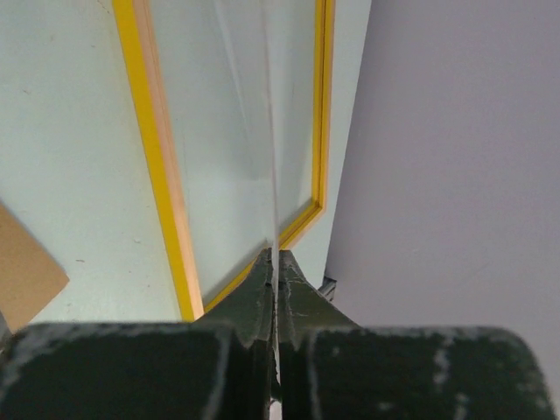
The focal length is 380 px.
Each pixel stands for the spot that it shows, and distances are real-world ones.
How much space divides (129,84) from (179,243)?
0.486 ft

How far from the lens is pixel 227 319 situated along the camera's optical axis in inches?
3.16

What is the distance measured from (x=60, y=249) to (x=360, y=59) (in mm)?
599

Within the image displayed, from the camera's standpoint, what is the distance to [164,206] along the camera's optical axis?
33.8cm

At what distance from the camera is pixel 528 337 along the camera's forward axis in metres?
0.720

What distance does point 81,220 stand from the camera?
0.919ft

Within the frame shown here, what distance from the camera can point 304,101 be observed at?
1.774 feet

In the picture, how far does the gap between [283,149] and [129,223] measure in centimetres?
25.7

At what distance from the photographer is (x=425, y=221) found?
77.1cm

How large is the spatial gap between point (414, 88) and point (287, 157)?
0.351 metres

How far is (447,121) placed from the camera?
0.709m

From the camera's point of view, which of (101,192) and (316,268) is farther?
(316,268)

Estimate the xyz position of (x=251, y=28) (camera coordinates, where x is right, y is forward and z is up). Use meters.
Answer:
(-0.030, 0.393, 0.190)

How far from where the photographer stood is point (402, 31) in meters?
0.712

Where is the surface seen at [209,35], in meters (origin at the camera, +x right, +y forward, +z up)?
(-0.065, 0.345, 0.160)

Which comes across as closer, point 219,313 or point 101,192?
point 219,313

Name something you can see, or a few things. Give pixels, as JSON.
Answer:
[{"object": "clear pane", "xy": [268, 131]}]

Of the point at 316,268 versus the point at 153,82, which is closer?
the point at 153,82
